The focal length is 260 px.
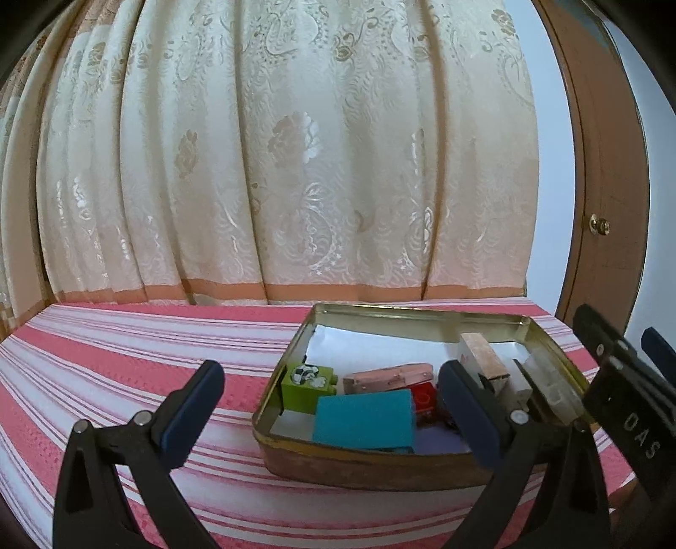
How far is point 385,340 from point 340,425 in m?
0.176

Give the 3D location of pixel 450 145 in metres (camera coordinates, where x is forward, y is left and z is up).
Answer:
(0.314, -0.180, 0.216)

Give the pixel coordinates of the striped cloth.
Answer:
(126, 359)

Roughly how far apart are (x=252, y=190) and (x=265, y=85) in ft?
0.579

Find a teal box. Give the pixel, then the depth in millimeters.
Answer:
(363, 417), 147 millimeters

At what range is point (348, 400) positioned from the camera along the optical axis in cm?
16.2

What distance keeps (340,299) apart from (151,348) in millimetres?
308

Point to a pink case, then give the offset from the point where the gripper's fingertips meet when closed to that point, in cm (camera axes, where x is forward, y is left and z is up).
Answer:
(387, 375), offset (6.2, -4.5, -3.4)

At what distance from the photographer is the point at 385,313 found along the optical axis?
1.003 ft

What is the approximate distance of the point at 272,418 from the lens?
18.0cm

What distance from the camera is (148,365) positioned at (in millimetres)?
254

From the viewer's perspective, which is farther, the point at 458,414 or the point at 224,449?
the point at 224,449

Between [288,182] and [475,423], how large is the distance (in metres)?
0.369

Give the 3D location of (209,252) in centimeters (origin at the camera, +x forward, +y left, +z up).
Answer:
(39.5, 20.1, 6.0)

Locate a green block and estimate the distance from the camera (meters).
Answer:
(306,382), 0.200 meters

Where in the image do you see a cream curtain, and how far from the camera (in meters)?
[295, 168], 0.346 meters

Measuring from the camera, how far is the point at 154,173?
12.76 inches

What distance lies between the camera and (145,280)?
0.390m

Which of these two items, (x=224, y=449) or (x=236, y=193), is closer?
(x=224, y=449)

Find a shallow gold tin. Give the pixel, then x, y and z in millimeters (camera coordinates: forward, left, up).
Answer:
(380, 464), at (122, -29, -101)

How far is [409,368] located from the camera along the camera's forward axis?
200 mm

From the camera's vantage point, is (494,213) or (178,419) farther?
(494,213)

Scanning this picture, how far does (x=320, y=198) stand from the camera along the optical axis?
363 mm
